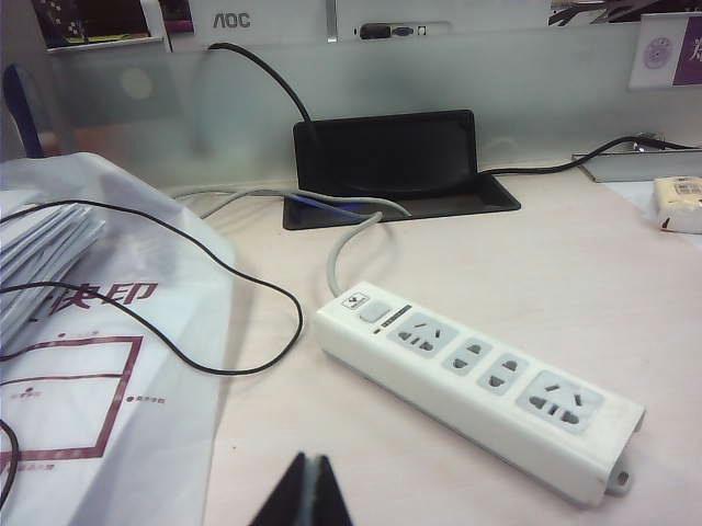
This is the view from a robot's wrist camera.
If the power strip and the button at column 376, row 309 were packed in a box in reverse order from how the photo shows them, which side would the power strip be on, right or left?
left
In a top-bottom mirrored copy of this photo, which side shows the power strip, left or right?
right
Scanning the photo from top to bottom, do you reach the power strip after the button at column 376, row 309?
yes
